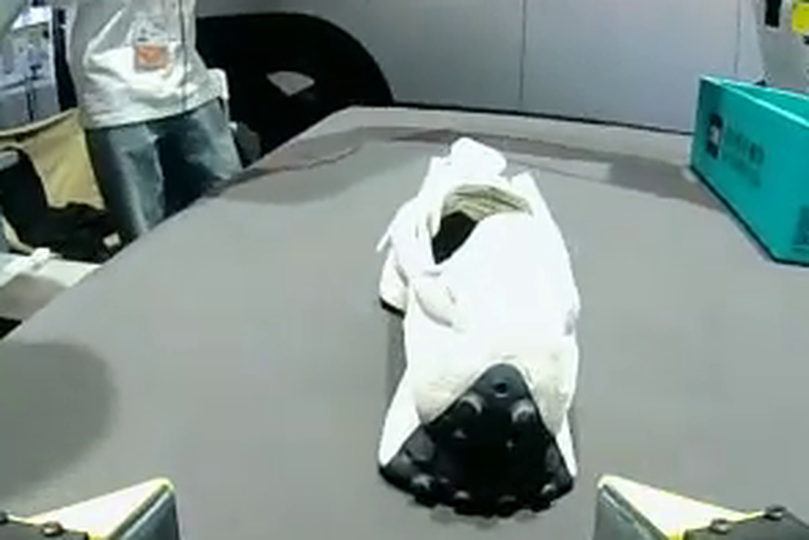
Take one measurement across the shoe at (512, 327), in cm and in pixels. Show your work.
True size ~ 7.2 cm
Endpoints: (405, 327), (576, 327)
Apparent size = 576 - 405 = 171 px
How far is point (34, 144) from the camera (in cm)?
174.2
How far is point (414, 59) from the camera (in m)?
2.619
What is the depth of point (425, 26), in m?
2.536
